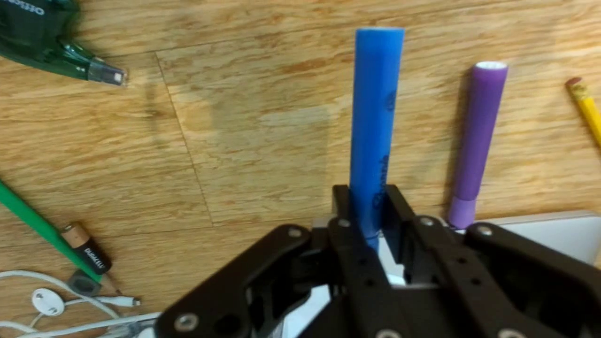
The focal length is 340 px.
Prompt: Please tell me whether the spot at 104,204 or the purple cylindrical marker at 483,131 is farther from the camera. Reply in plain English.
Response: Between the purple cylindrical marker at 483,131 and the spot at 104,204, the one that lies farther from the camera is the spot at 104,204.

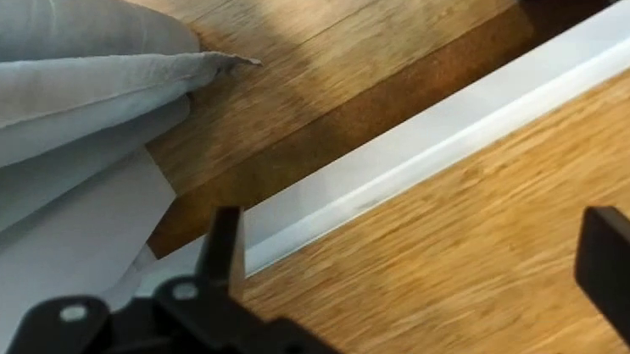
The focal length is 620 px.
Prompt: Please tell me whether the spot at 49,273 or the spot at 609,186 is farther from the camera. Reply in plain English.
Response: Between the spot at 609,186 and the spot at 49,273, the one that lies farther from the camera is the spot at 49,273.

